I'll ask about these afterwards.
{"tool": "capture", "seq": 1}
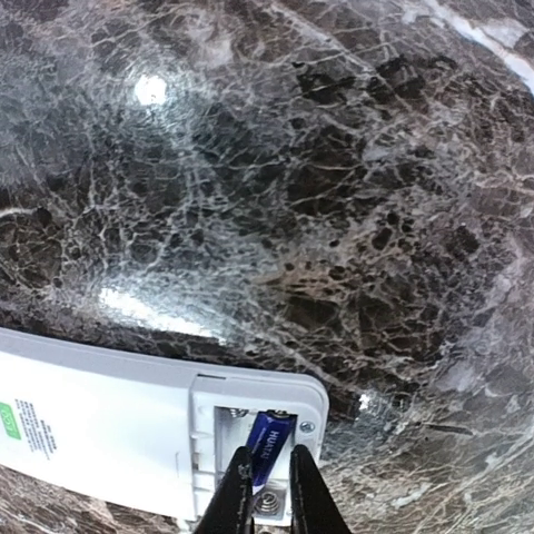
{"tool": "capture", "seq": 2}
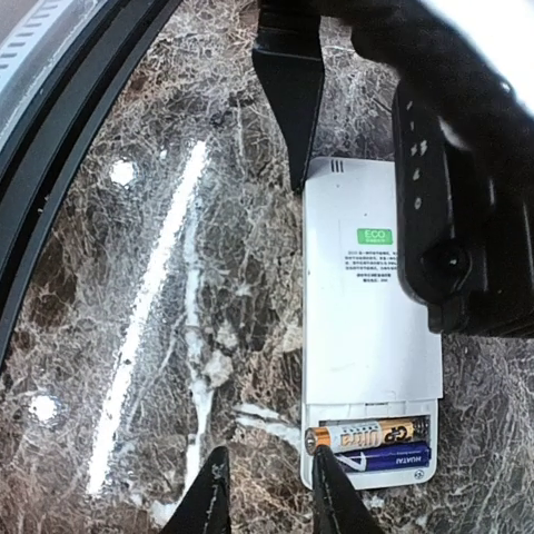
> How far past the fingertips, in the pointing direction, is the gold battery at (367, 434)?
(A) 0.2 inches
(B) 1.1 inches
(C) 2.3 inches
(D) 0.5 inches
B
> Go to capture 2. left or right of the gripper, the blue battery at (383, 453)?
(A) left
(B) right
B
